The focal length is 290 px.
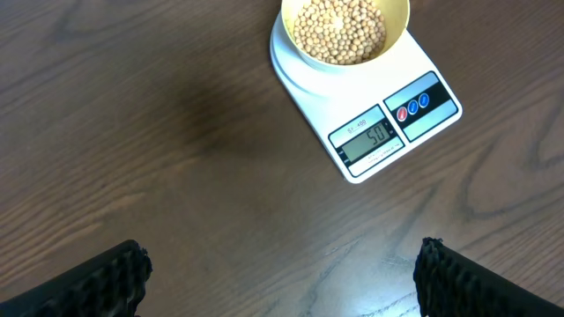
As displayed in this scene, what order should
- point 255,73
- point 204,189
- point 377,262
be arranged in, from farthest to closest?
point 255,73
point 204,189
point 377,262

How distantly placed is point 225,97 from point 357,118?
157mm

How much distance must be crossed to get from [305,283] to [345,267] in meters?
0.046

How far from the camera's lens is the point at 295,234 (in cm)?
31.4

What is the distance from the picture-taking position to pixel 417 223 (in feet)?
1.017

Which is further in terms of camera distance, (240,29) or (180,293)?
(240,29)

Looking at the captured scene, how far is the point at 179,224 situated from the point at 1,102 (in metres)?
0.282

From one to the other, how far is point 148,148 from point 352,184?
24.2 centimetres

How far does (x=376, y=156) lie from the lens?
309 mm

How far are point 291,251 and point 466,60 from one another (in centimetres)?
30.5

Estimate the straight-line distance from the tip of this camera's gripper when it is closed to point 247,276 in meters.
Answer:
0.236

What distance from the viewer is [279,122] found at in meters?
0.337

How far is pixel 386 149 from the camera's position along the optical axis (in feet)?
1.015

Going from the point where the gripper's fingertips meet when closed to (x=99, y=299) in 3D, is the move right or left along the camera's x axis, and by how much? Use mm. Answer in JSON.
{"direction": "left", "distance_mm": 47}

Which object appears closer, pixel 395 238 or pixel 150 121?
pixel 395 238

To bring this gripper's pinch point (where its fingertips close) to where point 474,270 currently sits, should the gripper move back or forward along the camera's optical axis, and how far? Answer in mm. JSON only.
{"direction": "back", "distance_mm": 22}

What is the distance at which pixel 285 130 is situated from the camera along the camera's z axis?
335mm

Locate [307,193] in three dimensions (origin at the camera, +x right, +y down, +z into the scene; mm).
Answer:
(26, 38, 321)

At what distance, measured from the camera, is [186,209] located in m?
0.324

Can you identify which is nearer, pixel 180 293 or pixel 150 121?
pixel 180 293

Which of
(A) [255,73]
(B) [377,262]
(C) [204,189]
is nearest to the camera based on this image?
(B) [377,262]

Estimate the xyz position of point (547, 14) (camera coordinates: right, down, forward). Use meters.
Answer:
(0.320, -0.175, 0.345)

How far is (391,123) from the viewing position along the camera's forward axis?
12.27 inches

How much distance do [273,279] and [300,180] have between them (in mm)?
110

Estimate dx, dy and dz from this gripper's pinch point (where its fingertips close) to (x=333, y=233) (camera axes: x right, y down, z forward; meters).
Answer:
(0.055, 0.048, 0.217)

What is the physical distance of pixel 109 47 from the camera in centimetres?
36.5

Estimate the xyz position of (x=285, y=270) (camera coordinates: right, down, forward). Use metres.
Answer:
(0.001, 0.120, 0.308)
